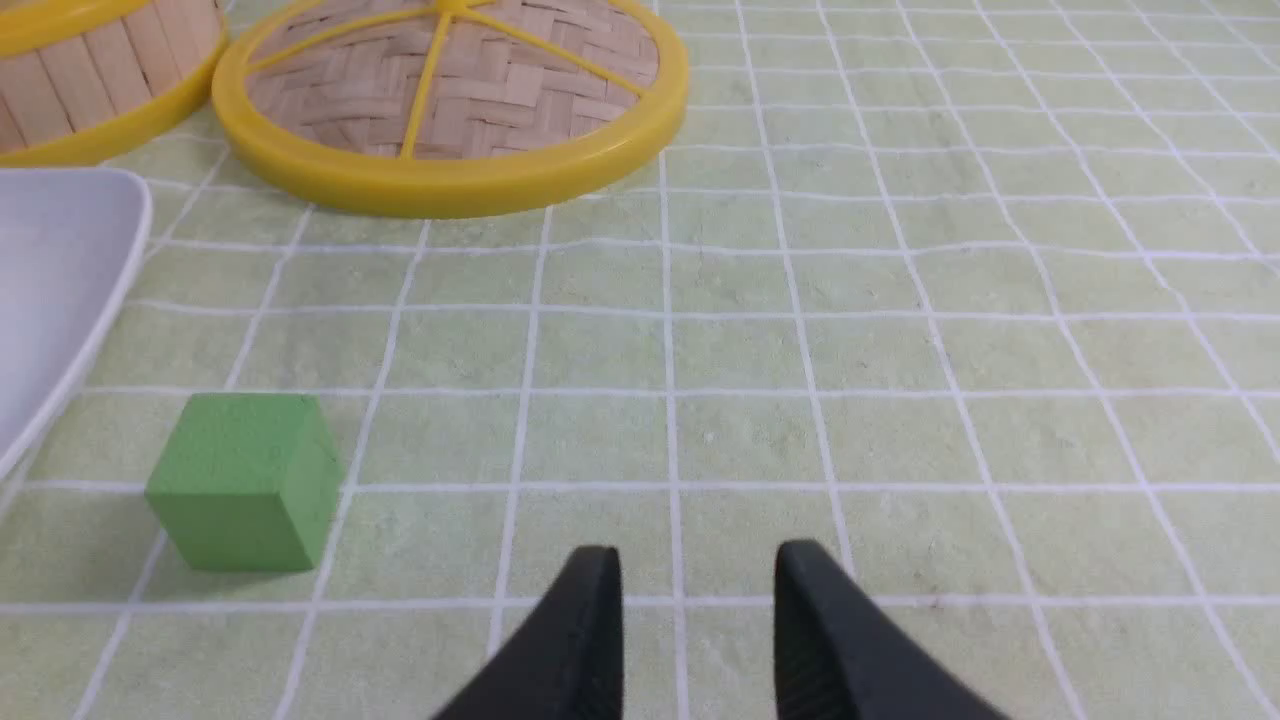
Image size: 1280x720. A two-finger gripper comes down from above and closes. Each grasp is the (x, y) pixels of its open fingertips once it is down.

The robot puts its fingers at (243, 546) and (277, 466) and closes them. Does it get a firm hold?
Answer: No

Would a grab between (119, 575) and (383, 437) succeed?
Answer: Yes

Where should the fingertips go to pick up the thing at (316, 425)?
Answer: [[134, 499], [388, 516]]

